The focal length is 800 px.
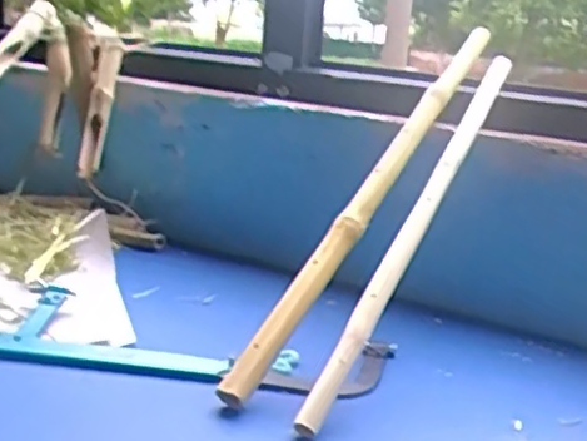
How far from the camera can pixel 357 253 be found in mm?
727

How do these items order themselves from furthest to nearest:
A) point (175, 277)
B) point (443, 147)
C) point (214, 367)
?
point (175, 277)
point (443, 147)
point (214, 367)

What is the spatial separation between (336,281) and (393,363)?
89 millimetres

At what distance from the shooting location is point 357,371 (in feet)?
2.23

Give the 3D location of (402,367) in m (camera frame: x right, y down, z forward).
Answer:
(0.096, 0.129, 0.707)

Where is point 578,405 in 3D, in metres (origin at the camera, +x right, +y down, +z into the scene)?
(0.240, 0.155, 0.674)

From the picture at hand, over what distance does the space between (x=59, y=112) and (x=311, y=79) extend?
0.33 metres

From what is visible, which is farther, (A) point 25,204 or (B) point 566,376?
(A) point 25,204

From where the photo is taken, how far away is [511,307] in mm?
829

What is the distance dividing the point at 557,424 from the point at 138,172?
0.56 m

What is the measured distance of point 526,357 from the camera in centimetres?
76.8

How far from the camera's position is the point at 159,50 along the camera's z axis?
1126 millimetres

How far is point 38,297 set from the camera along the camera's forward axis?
76.8cm

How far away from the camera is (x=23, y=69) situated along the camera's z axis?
1.15m

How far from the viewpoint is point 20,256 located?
86.4cm

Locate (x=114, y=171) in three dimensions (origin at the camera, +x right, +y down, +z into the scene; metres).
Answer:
(-0.221, -0.061, 0.992)

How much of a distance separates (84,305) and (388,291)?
299 mm

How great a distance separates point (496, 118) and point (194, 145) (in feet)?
1.18

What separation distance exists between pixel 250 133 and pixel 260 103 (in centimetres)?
3.9

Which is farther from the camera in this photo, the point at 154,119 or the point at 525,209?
the point at 154,119

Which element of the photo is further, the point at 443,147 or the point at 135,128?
the point at 135,128

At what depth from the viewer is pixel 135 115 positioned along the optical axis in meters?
0.99

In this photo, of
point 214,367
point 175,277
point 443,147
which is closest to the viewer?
point 214,367
